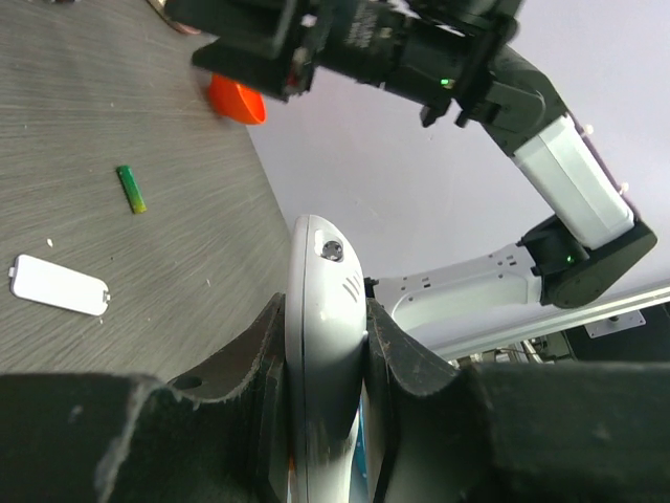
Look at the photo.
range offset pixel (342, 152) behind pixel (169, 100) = 0.282 m
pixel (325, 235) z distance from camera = 0.105 m
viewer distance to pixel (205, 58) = 0.340 m
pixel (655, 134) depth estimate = 0.719 m
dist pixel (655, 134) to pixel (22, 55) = 0.902 m
